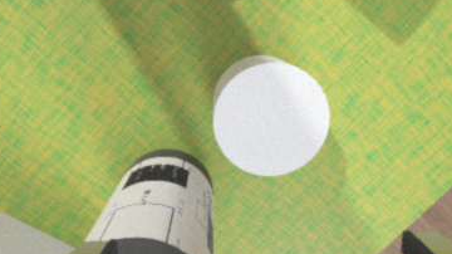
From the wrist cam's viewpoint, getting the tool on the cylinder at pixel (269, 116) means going up.
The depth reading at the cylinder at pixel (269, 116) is 0.18 m.
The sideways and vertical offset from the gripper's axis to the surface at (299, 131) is 0.03 m right and 0.01 m up.
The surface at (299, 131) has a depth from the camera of 0.18 m.
